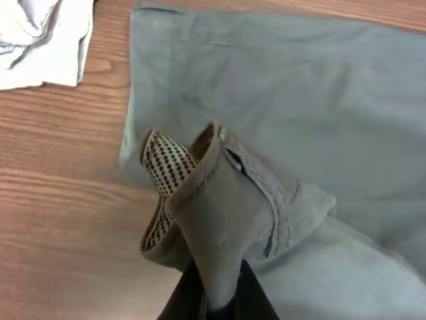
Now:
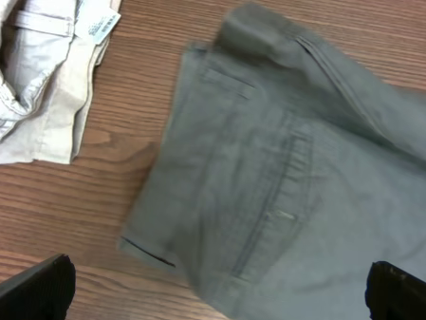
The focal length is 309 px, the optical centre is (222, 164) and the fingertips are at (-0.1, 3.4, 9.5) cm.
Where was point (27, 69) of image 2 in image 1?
out of view
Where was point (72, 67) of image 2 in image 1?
out of view
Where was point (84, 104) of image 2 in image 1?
[86, 34]
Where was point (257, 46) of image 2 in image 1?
out of view
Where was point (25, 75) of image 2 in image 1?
[31, 4]
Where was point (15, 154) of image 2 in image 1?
[25, 78]
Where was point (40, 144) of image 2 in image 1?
[48, 68]
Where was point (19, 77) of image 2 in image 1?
[26, 5]
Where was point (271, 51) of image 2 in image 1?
out of view
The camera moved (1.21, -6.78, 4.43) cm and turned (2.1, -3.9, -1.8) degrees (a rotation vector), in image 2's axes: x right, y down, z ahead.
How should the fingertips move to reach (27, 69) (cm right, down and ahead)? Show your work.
Match in image 1: out of view, so can't triangulate
Estimated depth ≈ 24.5 cm
Right of the camera ≈ -15.7 cm
Down from the camera ≈ -7.6 cm
From the fingertips = (right, down, depth) - fingertips = (-15.7, -7.6, 24.5) - (-0.1, 3.4, 9.5) = (-15.6, -11.0, 15.0) cm
Would closing now pinch that exact spot? no
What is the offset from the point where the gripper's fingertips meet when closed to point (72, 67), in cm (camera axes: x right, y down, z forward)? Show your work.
Match in image 1: out of view, so can't triangulate
Estimated depth ≈ 26.1 cm
Right of the camera = (x - centre x) · depth / focal length = (72 - 222) · 26.1 / 309 = -12.7 cm
Down from the camera = (y - centre y) · depth / focal length = (67 - 164) · 26.1 / 309 = -8.2 cm
From the fingertips = (right, down, depth) - fingertips = (-12.7, -8.2, 26.1) - (-0.1, 3.4, 9.5) = (-12.6, -11.6, 16.6) cm
Would closing now pinch that exact spot? no
